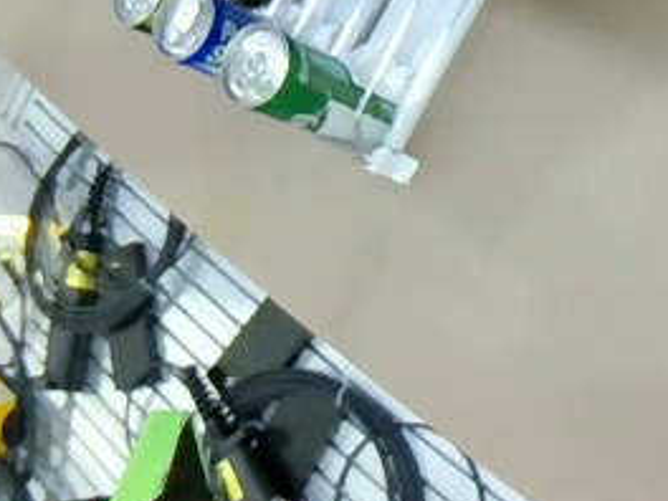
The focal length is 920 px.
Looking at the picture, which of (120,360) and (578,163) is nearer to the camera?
(578,163)

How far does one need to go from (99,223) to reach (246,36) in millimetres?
528

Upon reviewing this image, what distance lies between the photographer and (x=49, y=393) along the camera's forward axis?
1043 millimetres

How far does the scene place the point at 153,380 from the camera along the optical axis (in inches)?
37.26

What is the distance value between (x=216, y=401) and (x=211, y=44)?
1.334 ft

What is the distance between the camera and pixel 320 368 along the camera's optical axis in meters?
0.831

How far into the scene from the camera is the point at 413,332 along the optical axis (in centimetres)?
62.4

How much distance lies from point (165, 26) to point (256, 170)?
0.531ft

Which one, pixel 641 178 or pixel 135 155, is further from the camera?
pixel 135 155

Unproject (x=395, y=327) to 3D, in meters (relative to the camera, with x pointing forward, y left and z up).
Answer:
(0.632, -0.042, -0.053)

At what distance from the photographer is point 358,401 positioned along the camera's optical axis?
2.634ft

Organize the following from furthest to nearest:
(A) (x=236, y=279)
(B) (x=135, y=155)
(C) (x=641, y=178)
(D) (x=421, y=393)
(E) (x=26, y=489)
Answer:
(E) (x=26, y=489)
(A) (x=236, y=279)
(B) (x=135, y=155)
(D) (x=421, y=393)
(C) (x=641, y=178)

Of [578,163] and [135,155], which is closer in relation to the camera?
[578,163]

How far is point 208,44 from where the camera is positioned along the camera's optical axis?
1.877ft

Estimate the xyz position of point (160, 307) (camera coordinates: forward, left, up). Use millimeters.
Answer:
(963, 183, -62)

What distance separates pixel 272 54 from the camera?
1.738 ft

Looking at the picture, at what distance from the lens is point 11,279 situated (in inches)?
40.87

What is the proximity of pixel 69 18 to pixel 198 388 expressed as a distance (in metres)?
0.379

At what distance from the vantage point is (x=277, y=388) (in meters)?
0.843

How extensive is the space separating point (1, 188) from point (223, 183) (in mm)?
434

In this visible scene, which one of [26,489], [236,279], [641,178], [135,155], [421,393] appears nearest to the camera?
[641,178]

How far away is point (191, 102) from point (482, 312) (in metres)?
0.316

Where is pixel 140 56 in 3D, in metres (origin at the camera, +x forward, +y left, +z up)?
(0.801, 0.176, 0.168)
